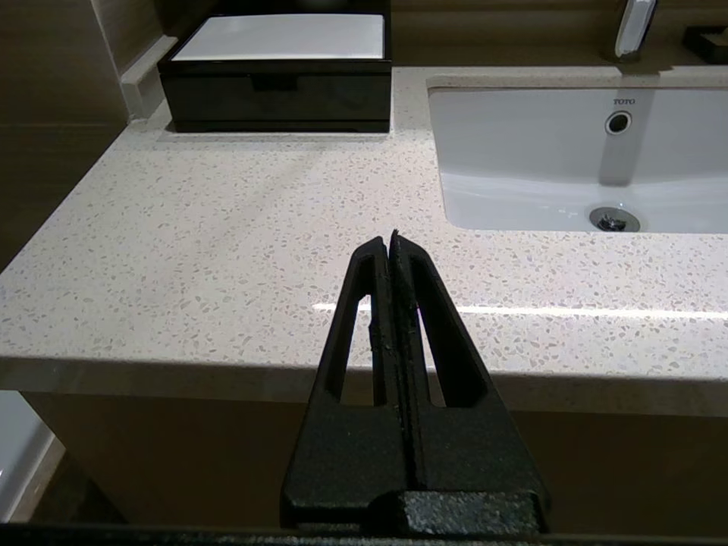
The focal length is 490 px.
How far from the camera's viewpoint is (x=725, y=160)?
0.64m

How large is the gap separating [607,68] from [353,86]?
1.135ft

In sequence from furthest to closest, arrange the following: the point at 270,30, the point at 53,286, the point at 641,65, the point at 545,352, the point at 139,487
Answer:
the point at 641,65
the point at 270,30
the point at 139,487
the point at 53,286
the point at 545,352

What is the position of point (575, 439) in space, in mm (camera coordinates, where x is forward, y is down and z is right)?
(337, 114, 144)

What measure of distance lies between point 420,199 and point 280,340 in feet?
0.57

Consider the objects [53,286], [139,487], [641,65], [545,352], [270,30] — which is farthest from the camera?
[641,65]

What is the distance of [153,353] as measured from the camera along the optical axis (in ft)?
0.94

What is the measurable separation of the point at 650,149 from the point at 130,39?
628 millimetres

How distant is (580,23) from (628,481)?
0.56 m

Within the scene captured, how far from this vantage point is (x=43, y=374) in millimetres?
297

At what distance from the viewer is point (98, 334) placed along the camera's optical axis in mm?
297

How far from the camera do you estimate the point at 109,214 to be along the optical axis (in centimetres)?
38.8

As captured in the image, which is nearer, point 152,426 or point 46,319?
point 46,319

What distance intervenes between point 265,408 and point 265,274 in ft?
0.29

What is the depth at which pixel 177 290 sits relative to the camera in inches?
12.78

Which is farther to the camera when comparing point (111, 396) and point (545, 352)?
point (111, 396)

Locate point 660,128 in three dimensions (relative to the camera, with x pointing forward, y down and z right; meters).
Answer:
(0.620, -0.179, 0.367)

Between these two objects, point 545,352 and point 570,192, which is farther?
point 570,192

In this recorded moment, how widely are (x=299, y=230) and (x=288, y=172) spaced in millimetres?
85

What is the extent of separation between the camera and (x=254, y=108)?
1.540ft

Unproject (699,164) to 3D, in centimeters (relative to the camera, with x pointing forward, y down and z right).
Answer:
(64.2, -13.8, 43.0)

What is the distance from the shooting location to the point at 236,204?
1.306ft

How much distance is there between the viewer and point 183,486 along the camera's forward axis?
428mm
